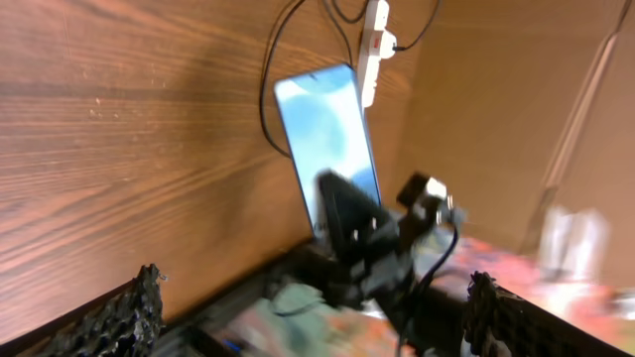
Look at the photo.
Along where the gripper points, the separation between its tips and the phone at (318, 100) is 23.3 centimeters.
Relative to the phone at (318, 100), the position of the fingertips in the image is lower.
